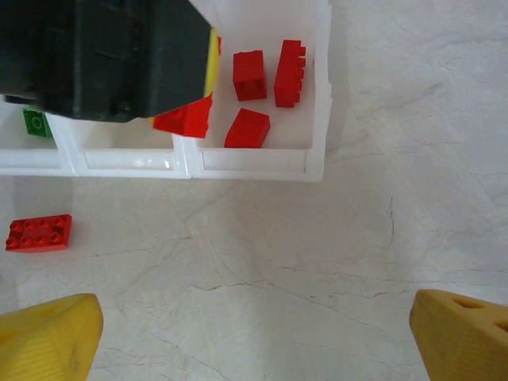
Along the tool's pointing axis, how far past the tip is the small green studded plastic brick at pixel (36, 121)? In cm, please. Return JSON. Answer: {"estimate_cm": 29.2}
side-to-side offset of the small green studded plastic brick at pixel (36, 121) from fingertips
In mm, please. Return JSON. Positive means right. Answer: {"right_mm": -253}
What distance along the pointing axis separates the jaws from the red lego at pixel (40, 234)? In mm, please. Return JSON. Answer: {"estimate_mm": 184}
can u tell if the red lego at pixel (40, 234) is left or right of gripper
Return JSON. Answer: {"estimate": "left"}
